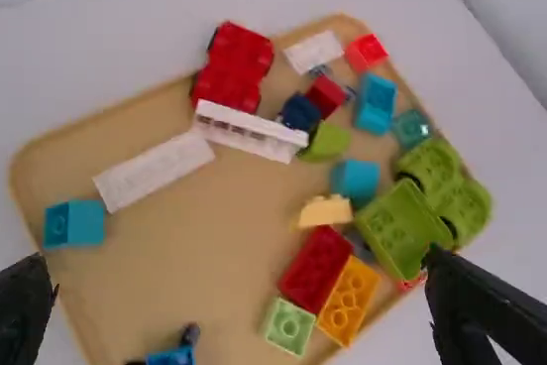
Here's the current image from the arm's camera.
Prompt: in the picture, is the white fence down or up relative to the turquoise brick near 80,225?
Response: up

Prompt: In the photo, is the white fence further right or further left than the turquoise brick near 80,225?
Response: right

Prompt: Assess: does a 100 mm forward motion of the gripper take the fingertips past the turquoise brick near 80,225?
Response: no

